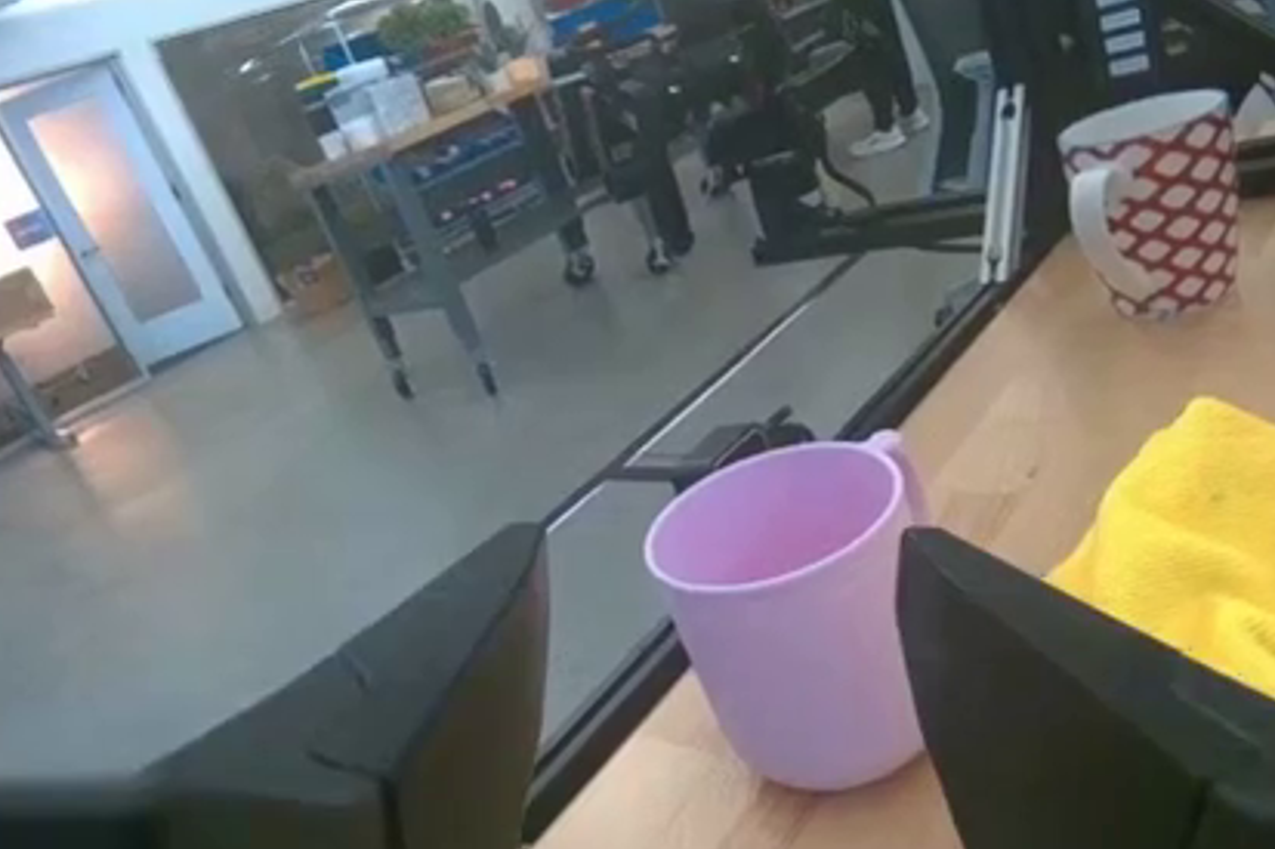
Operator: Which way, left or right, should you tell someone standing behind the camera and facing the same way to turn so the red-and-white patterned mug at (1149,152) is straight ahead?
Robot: right
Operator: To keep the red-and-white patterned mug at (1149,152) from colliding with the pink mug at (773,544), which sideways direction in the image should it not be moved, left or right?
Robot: left
